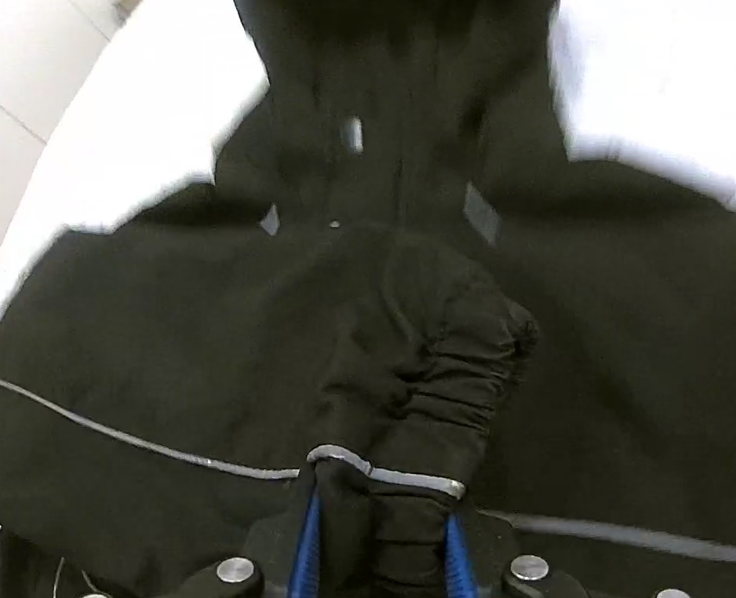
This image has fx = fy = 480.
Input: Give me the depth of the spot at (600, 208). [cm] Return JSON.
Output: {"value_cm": 22.8}
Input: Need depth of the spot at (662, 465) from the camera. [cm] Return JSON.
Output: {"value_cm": 17.1}
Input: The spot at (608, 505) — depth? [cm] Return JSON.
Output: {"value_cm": 17.3}
